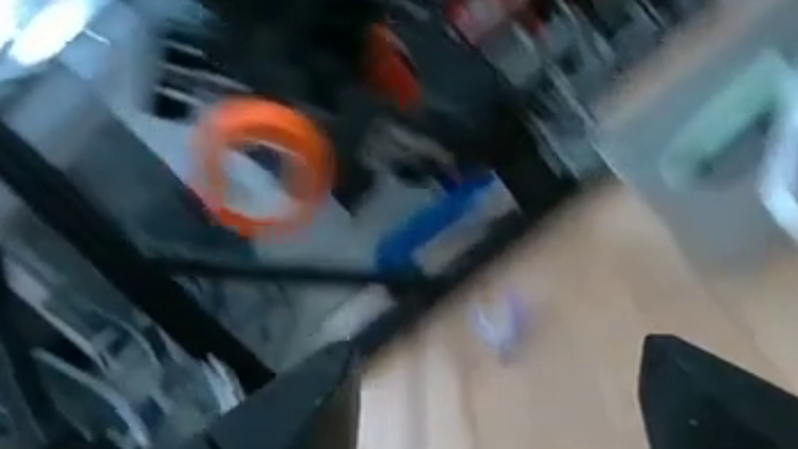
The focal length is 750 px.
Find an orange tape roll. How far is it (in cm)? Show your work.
Pixel: (247, 120)
Edge pixels: (201, 166), (334, 166)
Size in the image = 334 - 201 = 133 px
True size ~ 6.4 cm
Depth = focal length * true size / size in the image = 750 * 6.4 / 133 = 36.1 cm
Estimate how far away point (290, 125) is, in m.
0.359
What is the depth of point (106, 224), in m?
0.726
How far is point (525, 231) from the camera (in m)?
0.745
